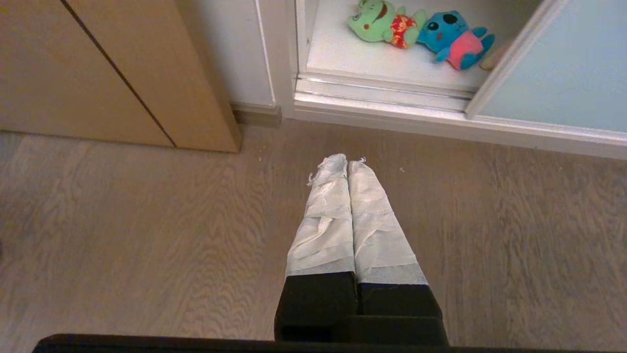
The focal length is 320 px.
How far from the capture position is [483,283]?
717 millimetres

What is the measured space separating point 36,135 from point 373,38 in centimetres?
95.0

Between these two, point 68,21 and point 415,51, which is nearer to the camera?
point 68,21

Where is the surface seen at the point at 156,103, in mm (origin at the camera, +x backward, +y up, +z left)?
(-633, 159, 316)

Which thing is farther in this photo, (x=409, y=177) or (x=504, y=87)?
(x=409, y=177)

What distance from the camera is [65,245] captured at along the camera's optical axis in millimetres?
738

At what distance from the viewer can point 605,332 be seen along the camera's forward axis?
2.228ft

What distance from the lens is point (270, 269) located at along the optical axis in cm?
72.0

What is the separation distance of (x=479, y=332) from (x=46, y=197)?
3.485 feet

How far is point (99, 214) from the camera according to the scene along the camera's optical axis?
0.77 meters

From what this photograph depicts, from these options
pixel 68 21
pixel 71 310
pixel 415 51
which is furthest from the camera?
pixel 415 51

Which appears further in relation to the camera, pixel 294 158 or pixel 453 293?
pixel 294 158

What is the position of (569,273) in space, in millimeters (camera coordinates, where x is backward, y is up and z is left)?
(-728, -211, -592)

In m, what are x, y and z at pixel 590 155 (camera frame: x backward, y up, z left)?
(-0.854, 0.075, -0.752)

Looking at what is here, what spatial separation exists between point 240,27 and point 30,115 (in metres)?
0.55

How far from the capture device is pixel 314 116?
87.1 centimetres

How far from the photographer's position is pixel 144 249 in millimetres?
735

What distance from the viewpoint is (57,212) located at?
769mm

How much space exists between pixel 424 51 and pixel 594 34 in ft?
1.27

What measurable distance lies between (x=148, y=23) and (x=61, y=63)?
0.734ft

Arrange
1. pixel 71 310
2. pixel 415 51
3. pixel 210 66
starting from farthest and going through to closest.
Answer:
pixel 415 51 → pixel 71 310 → pixel 210 66

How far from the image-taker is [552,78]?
2.136 ft

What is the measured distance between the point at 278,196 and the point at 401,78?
45.1cm
